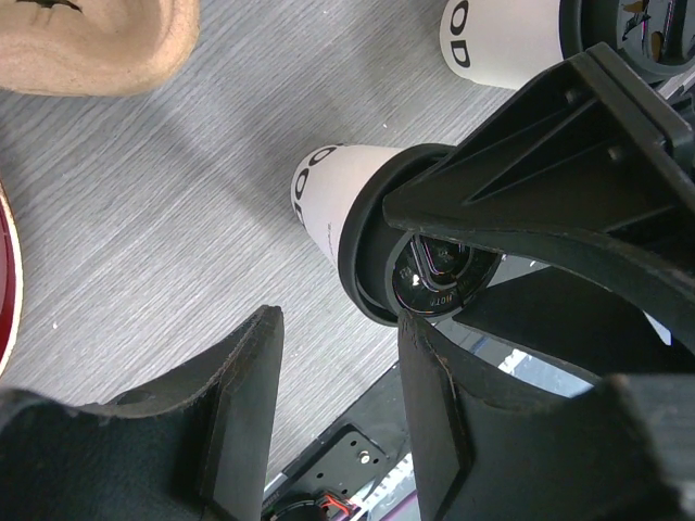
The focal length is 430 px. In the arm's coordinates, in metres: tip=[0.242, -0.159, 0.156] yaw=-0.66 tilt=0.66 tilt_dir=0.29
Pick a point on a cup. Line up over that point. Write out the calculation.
Cup: at (394, 270)
Spot straight below the gripper: (246, 218)
Offset right in the image ≈ 0.035 m
Offset up in the image ≈ 0.004 m
Image right, in the arm's axes = (cos(yaw), sin(yaw)) = (cos(-0.66), sin(-0.66)) = (0.790, -0.613)
Image up, in the arm's axes = (-sin(yaw), cos(yaw)) = (0.613, 0.790)
Move = offset right × image right + offset up × image up = 0.035 × (0.790, -0.613) + 0.004 × (0.613, 0.790) = (0.030, -0.018) m
Target = tip + move = (0.242, -0.159) + (0.030, -0.018) = (0.272, -0.177) m
Distance to move = √(0.030² + (-0.018)²) = 0.035 m
Lined up before the move (within 0.02 m)? 0.035 ≥ 0.02, so no
